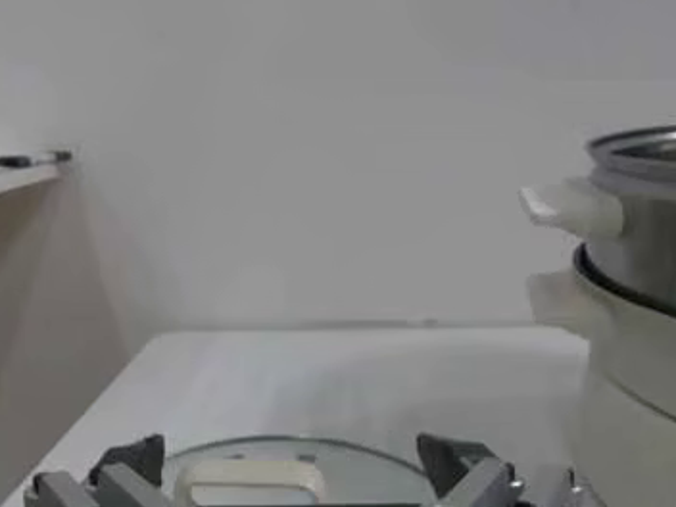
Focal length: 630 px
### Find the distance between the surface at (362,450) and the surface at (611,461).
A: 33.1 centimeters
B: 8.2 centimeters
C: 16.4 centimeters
C

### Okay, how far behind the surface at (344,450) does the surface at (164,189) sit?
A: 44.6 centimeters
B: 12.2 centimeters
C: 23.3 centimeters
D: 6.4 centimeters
C

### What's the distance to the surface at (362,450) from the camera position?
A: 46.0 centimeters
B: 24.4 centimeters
A

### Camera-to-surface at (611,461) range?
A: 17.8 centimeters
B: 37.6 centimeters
B

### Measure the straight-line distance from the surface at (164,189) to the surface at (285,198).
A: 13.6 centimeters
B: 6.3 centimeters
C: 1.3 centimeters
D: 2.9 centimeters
A

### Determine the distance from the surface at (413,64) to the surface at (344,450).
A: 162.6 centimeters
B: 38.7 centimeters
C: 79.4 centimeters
B

